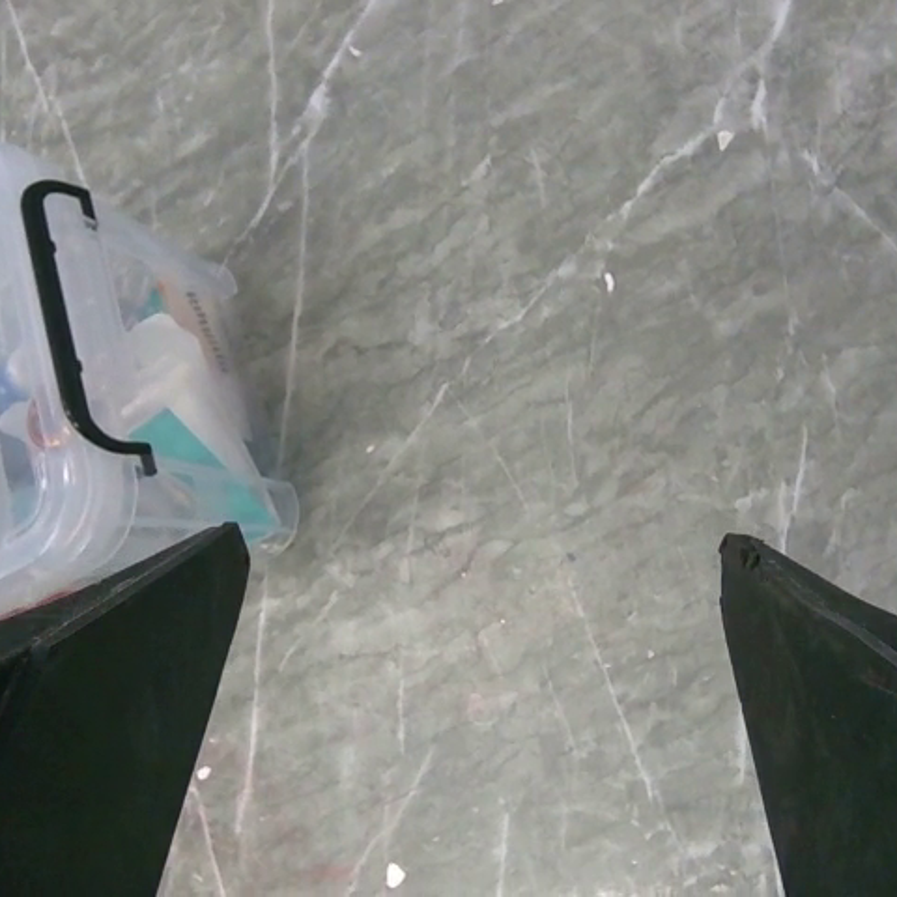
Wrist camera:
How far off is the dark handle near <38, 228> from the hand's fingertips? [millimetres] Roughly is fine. Around 225 millimetres, I'd say.
